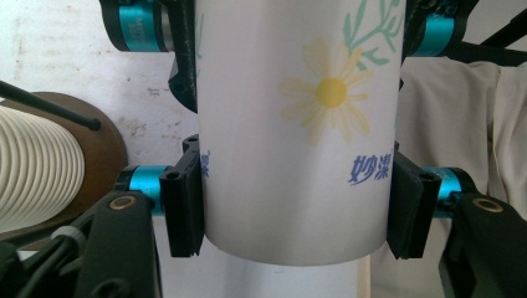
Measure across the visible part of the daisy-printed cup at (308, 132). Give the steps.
True size ~ 4.6 cm
Edges: (199, 132), (394, 132)
Size in the image = 394 - 199 = 195 px
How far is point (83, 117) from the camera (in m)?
0.168
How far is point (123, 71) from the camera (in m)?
0.204
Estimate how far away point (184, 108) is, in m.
0.206
